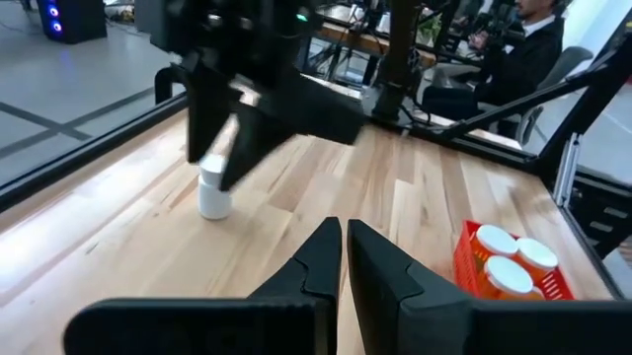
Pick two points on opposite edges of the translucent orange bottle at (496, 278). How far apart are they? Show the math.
Real span ≈ 5.1 cm
Opposite edges: (478, 278), (530, 278)
Span in the image = 530 − 478 = 52 px
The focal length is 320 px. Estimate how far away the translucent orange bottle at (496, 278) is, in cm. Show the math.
Depth = focal length × real span ÷ span in the image = 320 × 5.1 ÷ 52 = 31.4 cm
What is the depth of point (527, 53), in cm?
183.8
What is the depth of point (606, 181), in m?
0.694
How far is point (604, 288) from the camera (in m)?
0.442
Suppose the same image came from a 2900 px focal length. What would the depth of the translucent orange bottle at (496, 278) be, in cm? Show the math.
Depth = focal length × real span ÷ span in the image = 2900 × 5.1 ÷ 52 = 284.4 cm
